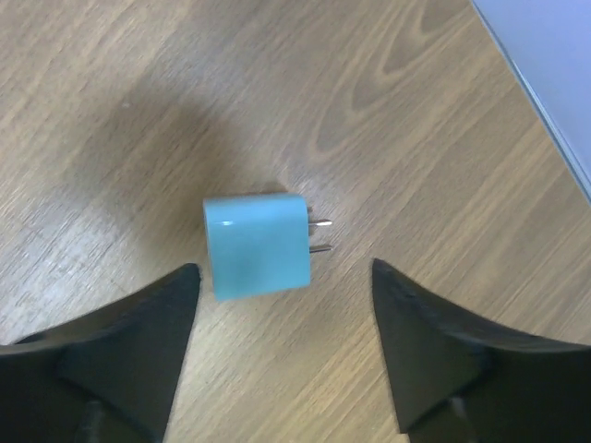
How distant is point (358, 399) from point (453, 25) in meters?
0.22

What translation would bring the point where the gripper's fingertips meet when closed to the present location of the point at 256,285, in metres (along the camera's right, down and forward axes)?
(-0.012, 0.007, 0.008)

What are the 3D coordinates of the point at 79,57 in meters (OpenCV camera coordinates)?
(-0.084, -0.065, 0.140)

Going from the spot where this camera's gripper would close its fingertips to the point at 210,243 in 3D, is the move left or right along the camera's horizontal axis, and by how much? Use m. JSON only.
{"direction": "left", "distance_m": 0.030}

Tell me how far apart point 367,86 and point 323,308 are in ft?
0.39

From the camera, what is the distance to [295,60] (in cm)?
16.5

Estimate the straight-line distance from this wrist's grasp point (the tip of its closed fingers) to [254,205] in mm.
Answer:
30

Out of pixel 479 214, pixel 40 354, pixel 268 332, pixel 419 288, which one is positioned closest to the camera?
pixel 40 354

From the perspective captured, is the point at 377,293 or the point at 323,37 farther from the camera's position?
the point at 323,37

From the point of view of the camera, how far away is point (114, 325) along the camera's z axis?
3.34 inches

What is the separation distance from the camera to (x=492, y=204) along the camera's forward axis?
221 mm

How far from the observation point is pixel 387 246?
20.5 centimetres

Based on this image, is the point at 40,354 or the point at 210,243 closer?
the point at 40,354

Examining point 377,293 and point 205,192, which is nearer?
point 377,293

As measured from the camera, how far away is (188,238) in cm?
17.0

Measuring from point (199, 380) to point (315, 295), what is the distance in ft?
0.24

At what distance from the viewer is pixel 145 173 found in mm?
157

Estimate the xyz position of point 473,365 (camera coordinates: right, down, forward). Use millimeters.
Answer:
(30, 24, 63)

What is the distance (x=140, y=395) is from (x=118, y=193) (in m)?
0.09

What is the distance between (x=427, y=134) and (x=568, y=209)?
12.8 cm

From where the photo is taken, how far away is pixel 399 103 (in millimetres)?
186

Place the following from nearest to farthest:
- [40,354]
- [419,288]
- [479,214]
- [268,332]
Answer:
[40,354], [419,288], [268,332], [479,214]

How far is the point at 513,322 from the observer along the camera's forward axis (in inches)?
9.94

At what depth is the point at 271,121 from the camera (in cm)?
16.8

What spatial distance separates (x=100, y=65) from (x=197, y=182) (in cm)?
5.9

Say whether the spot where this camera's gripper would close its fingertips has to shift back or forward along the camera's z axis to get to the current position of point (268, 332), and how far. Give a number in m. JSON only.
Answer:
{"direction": "forward", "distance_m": 0.045}

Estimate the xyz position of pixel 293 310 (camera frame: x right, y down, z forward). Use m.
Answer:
(-0.002, 0.046, 0.196)
